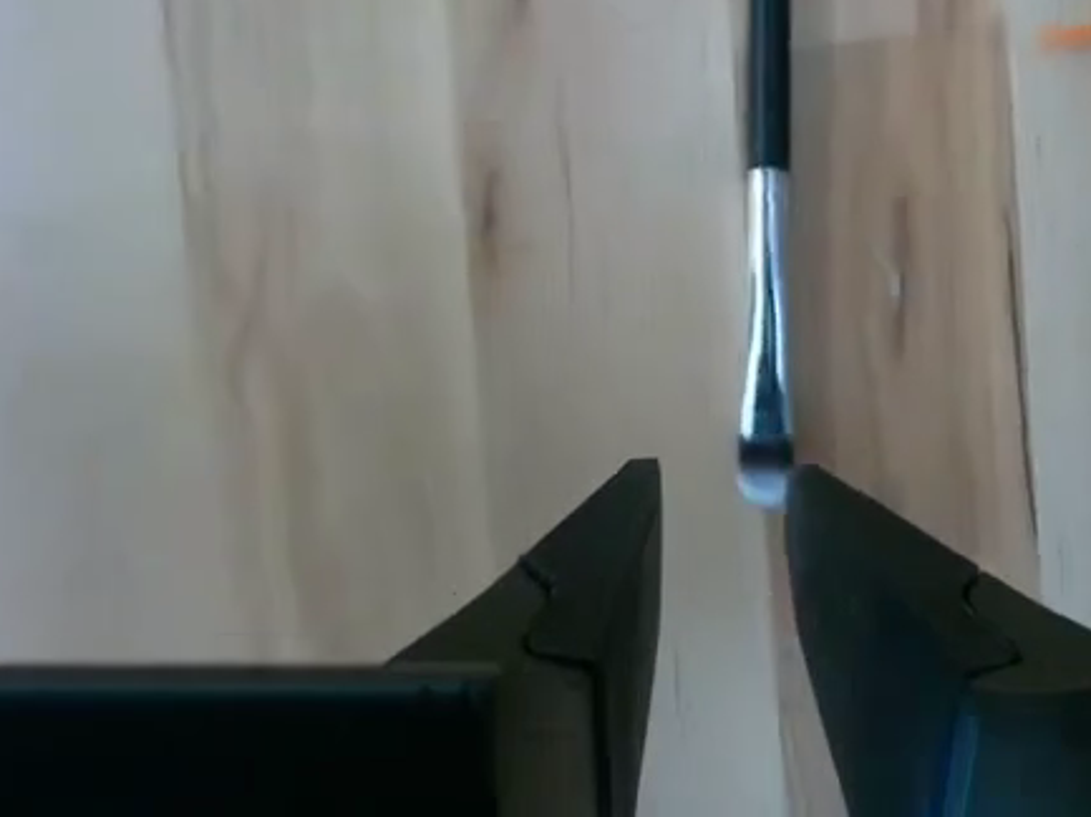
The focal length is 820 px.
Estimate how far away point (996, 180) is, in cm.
12.7
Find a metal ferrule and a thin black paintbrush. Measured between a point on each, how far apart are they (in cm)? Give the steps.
Metal ferrule: pixel (767, 392), depth: about 12.7 cm
Thin black paintbrush: pixel (767, 455), depth: about 12.7 cm
Gap across the image: about 1.0 cm
Depth gap = 12.7 - 12.7 = 0.0 cm
Total distance = sqrt(gap across the image^2 + depth gap^2) = sqrt(1.0^2 + 0.0^2) = 1.0 cm
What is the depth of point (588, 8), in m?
0.124
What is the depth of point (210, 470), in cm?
12.6
